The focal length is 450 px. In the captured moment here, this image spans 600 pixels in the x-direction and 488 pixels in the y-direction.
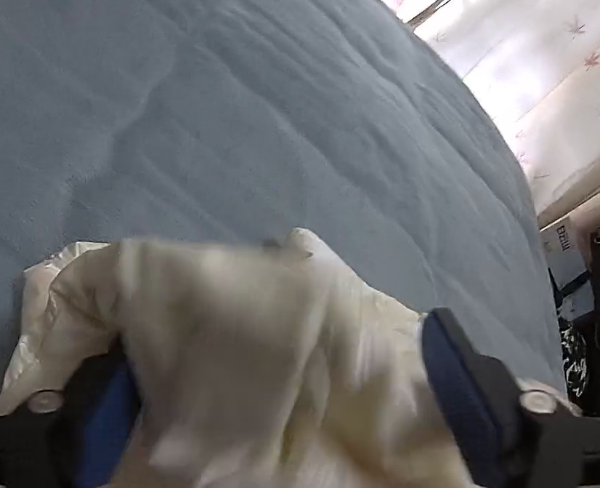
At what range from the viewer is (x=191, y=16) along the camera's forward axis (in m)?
0.57

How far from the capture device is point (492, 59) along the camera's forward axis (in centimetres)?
144.2

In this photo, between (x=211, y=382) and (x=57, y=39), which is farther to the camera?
(x=57, y=39)

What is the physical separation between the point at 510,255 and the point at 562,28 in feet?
3.15

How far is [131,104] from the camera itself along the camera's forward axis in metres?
0.44

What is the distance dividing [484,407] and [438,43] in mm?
1625

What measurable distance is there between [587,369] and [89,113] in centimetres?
186.1

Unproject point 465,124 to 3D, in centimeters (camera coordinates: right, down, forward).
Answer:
(47.2, -33.1, 118.1)

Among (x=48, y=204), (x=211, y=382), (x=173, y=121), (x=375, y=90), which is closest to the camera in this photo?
(x=211, y=382)

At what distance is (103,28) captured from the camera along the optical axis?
1.456ft

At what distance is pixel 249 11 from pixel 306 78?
15.3 centimetres

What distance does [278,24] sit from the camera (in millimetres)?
723

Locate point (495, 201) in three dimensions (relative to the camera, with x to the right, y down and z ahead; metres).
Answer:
(0.518, -0.103, 1.108)

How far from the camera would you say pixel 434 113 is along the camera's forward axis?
1056 millimetres

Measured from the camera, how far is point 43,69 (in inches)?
14.49

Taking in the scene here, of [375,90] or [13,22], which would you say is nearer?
[13,22]

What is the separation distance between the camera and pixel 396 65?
102.8cm

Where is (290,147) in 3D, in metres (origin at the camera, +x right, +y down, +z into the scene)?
(-0.013, -0.131, 0.601)

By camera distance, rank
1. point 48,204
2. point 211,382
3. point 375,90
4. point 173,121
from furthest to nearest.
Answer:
point 375,90
point 173,121
point 48,204
point 211,382

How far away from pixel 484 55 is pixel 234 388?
1666mm

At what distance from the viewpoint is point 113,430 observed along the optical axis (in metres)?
0.08

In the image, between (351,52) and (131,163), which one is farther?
(351,52)

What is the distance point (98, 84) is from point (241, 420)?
419 mm
